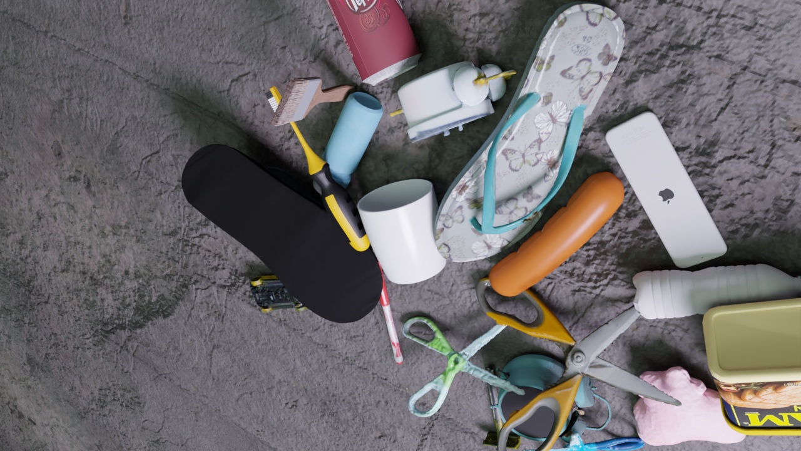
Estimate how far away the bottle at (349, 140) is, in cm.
62.6
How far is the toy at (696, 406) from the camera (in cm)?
56.2
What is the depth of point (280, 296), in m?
0.741
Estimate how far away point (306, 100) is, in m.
0.549
